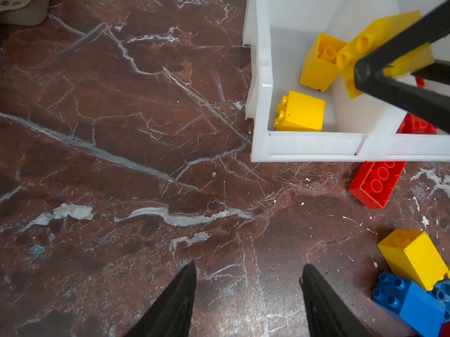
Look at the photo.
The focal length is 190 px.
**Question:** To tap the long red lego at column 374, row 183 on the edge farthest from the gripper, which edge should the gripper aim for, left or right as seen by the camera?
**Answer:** right

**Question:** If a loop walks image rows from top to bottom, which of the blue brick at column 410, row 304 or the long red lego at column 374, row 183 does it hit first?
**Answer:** the long red lego

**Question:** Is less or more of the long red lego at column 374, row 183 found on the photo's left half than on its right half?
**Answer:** less

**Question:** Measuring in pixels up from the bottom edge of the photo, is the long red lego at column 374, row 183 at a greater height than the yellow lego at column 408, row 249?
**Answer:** yes

